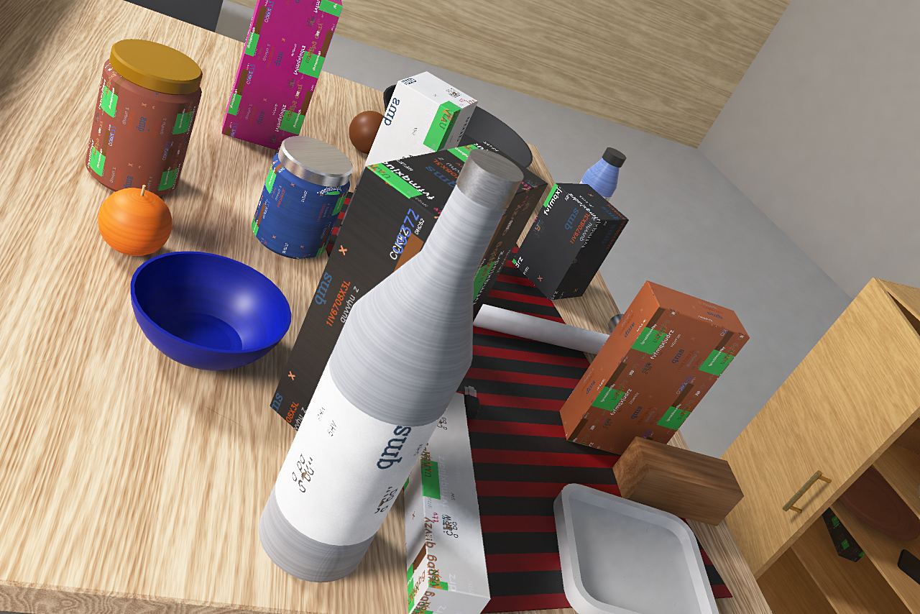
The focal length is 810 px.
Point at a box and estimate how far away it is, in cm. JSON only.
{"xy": [445, 523], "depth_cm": 56.6}
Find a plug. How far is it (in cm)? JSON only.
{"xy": [471, 402], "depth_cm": 72.5}
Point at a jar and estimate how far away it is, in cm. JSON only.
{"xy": [144, 116], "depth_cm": 73.3}
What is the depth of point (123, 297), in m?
0.669
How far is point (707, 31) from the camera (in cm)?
422.6
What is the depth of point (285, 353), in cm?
69.8
